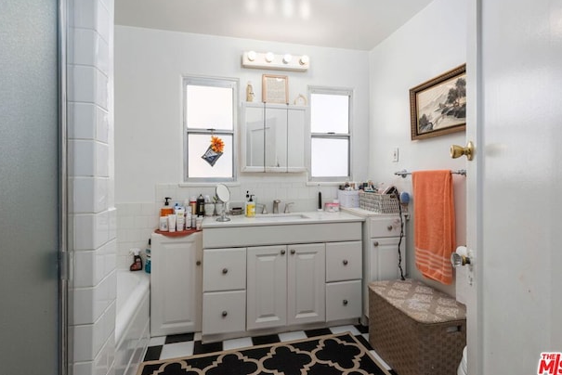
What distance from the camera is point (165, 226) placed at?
2166 millimetres

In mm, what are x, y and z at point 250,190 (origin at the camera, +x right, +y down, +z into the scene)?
(-290, 31, 2626)

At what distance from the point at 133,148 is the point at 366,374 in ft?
8.02

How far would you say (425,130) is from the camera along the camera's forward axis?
203 centimetres

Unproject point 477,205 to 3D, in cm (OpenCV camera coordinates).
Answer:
(57, 5, 79)

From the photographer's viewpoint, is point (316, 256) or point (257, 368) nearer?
point (257, 368)

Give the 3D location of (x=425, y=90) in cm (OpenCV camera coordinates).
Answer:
(108, -72, 204)

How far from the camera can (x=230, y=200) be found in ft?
8.48

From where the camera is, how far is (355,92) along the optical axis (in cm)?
283

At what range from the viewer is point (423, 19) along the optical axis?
2103 millimetres

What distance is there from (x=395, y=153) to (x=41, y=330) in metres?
2.46

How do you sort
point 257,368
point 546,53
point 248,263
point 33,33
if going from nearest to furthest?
point 546,53
point 33,33
point 257,368
point 248,263

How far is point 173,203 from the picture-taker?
8.05 ft

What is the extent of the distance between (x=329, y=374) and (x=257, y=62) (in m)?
2.50

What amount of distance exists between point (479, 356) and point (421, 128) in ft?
5.53

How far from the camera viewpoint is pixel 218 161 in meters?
2.61

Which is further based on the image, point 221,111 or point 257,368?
point 221,111

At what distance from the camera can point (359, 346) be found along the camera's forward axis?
6.46ft

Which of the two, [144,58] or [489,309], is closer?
[489,309]

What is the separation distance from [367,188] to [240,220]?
1.22 metres

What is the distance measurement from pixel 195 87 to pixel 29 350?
2.28 meters

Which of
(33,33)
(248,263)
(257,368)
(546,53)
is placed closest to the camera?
(546,53)

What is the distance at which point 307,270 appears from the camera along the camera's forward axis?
2.18m
